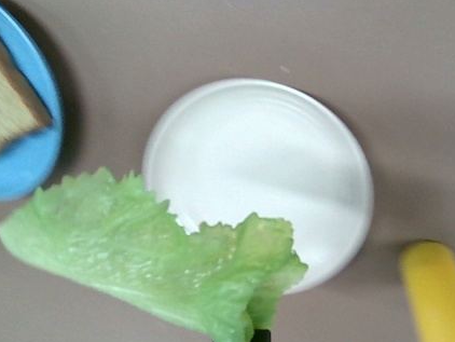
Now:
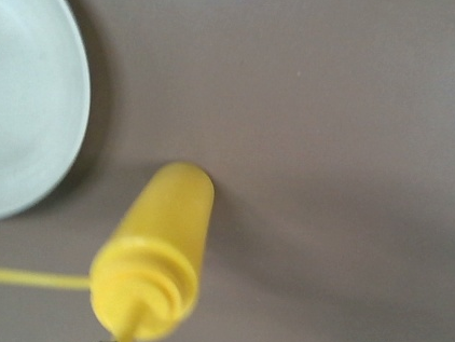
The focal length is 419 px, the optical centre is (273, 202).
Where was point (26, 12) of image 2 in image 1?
[318, 141]
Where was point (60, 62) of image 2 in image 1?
[342, 174]
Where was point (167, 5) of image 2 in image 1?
[426, 123]
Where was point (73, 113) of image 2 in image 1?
[349, 211]
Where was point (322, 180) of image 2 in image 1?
out of view
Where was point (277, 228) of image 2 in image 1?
out of view
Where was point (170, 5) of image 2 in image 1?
[429, 123]
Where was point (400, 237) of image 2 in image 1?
out of view
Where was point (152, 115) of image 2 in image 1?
[407, 206]
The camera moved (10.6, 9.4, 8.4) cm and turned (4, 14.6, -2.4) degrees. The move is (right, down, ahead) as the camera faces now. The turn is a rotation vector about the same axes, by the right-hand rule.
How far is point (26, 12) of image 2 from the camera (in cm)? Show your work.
In image 1: (318, 141)
Lens distortion: small
Without the rotation = (318, 141) rotated by (-4, -14.6, 2.4) degrees = (213, 170)
Parallax in x = 213 - 26 = 187 px
Pixels from centre = 213 - 273 = -60 px
Depth = (focal length * move right - pixels from centre * move ahead) / parallax = (419 * 10.6 - (-60) * 8.4) / 187 = (4441.4 - (-504)) / 187 = 4945.4 / 187 = 26.4 cm
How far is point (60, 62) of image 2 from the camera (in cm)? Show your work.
In image 1: (342, 174)
Lens distortion: small
Without the rotation = (342, 174) rotated by (-4, -14.6, 2.4) degrees = (235, 204)
Parallax in x = 235 - 60 = 175 px
Pixels from centre = 235 - 273 = -38 px
Depth = (focal length * move right - pixels from centre * move ahead) / parallax = (419 * 10.6 - (-38) * 8.4) / 175 = (4441.4 - (-319.2)) / 175 = 4760.6 / 175 = 27.2 cm
